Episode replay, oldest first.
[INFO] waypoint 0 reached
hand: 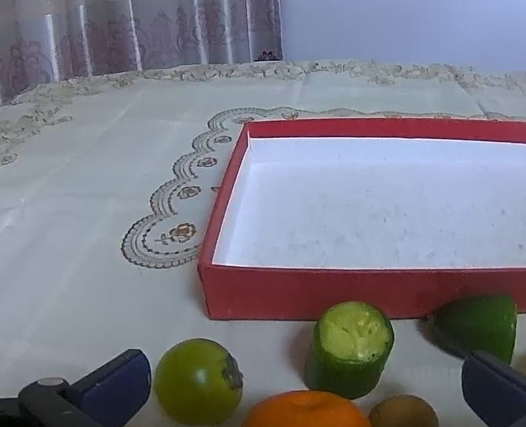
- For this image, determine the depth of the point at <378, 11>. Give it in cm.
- 116.4 cm
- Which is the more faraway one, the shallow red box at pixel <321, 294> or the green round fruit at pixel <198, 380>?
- the shallow red box
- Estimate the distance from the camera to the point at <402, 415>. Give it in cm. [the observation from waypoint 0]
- 14.9 cm
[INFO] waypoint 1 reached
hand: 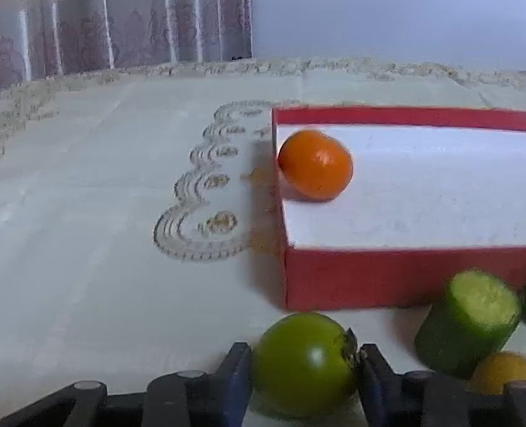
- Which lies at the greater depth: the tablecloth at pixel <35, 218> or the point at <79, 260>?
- the tablecloth at pixel <35, 218>
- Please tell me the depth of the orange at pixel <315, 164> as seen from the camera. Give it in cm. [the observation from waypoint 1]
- 26.1 cm
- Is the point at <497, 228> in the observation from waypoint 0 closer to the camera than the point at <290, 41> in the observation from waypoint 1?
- yep
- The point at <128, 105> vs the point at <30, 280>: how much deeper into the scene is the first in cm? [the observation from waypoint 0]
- 28.9 cm
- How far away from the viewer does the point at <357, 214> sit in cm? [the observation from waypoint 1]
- 26.9 cm
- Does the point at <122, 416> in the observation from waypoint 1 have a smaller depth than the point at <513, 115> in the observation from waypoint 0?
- yep
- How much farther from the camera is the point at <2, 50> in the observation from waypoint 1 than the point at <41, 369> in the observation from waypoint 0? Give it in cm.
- 53.7 cm
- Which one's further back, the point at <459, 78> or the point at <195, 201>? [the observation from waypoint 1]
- the point at <459, 78>
